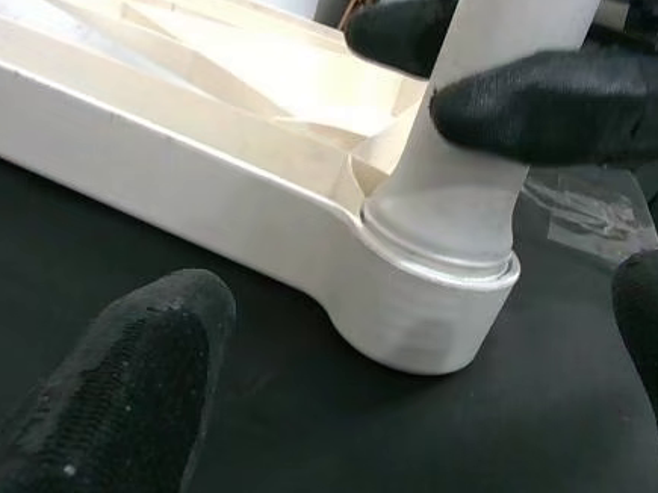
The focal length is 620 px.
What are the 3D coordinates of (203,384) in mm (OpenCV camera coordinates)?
(-17, 19, 89)

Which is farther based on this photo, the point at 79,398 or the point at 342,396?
the point at 342,396

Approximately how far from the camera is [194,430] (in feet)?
0.281

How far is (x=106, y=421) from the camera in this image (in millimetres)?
66

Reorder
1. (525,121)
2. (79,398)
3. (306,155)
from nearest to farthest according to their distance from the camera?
(79,398) → (525,121) → (306,155)

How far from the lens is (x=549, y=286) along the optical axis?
0.305 metres

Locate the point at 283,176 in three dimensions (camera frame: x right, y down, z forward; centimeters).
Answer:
(-1.5, -2.4, 21.5)

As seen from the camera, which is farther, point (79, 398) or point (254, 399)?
point (254, 399)

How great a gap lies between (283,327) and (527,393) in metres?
0.091

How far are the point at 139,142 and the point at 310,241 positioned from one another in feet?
0.228

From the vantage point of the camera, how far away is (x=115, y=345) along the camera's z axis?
0.244 ft

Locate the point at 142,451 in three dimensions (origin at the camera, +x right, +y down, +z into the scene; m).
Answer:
(-0.020, 0.022, 0.070)

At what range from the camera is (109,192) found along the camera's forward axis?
0.778 feet

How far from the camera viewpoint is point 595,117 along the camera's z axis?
0.486 ft

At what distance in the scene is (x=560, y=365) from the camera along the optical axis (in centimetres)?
24.3

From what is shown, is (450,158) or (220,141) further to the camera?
(220,141)

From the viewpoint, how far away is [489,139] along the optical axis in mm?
149

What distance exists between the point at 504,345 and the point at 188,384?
0.609ft

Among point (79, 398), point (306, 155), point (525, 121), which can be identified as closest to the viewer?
point (79, 398)

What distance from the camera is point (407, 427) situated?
7.46 inches

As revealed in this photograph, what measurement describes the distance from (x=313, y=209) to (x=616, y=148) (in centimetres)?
9.6

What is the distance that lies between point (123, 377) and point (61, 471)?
1.2 cm

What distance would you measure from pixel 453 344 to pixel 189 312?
0.434ft
